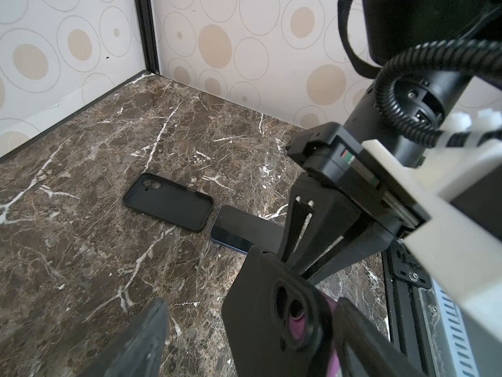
Is the empty black case at (168, 206) most distant from the right or left edge of the photo? right
To centre the empty black case at (168, 206) by trimming the frame, which side should I trim, left or right? right
